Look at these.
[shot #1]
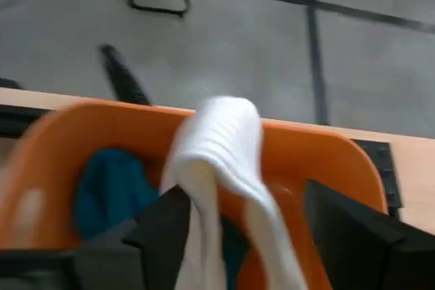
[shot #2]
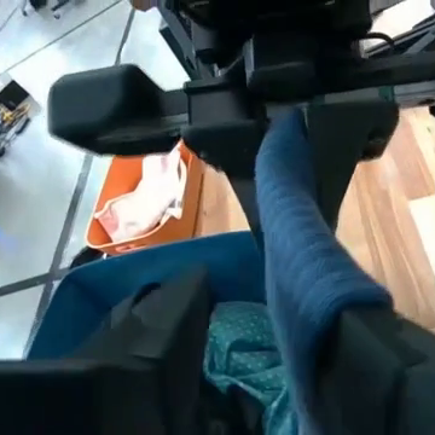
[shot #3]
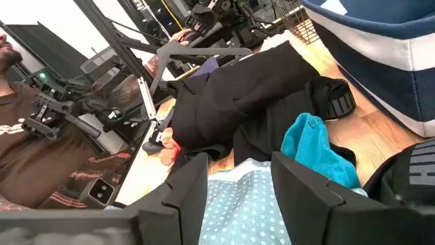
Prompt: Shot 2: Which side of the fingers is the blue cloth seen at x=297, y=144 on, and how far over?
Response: right 16mm

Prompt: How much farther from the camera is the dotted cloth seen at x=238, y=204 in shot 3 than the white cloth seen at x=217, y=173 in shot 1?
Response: 92mm

